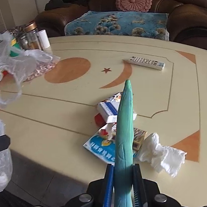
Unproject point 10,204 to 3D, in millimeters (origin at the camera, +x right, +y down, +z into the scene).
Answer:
(-293, 281, 332)

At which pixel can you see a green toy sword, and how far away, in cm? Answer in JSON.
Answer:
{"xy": [124, 141], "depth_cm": 11.6}

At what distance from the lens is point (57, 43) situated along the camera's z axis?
92.1 centimetres

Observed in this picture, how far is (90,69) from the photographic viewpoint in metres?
0.63

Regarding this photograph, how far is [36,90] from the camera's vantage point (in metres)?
0.59

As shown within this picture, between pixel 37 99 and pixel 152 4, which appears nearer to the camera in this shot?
pixel 37 99

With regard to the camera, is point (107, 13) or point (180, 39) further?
point (107, 13)

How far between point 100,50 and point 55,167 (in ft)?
1.90

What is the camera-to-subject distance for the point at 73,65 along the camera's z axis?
2.212 ft

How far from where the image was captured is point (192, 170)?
0.955ft

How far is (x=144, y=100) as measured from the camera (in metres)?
0.47

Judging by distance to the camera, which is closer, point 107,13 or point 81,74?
point 81,74

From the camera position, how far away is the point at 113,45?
30.32 inches

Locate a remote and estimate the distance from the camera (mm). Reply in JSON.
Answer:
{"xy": [145, 63], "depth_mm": 584}

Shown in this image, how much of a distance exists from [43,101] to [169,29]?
1080 mm

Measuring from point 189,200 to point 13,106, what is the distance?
651mm

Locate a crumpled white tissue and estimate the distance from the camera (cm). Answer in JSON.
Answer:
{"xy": [160, 154], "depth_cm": 29.0}

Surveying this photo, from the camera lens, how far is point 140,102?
462 mm

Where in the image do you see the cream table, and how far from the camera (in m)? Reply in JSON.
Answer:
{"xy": [64, 116], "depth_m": 0.467}

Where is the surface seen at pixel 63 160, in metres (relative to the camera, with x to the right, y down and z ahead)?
(-0.103, 0.139, 0.362)

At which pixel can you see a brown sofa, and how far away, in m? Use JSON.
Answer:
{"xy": [175, 9], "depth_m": 1.143}

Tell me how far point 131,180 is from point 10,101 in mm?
635
